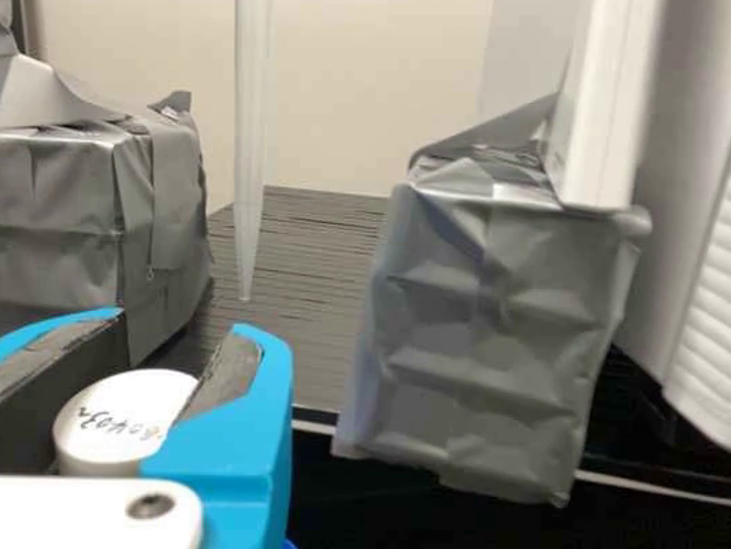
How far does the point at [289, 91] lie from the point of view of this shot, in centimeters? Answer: 77.3 centimeters
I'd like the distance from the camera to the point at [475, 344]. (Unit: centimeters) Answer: 22.1 centimeters
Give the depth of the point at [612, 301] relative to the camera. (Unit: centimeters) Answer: 20.7 centimeters
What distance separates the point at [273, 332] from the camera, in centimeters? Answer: 35.2 centimeters
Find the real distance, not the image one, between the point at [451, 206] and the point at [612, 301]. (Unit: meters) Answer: 0.064 meters
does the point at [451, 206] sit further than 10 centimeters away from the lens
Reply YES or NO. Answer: YES
